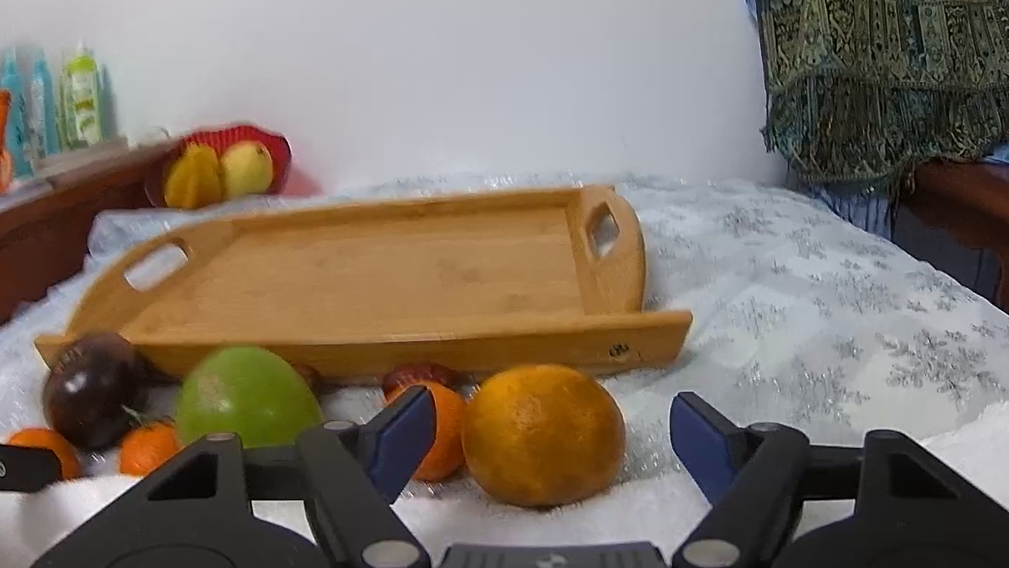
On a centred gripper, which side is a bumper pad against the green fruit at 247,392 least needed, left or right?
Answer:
Right.
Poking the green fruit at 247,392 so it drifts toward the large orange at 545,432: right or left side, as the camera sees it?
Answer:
Left.
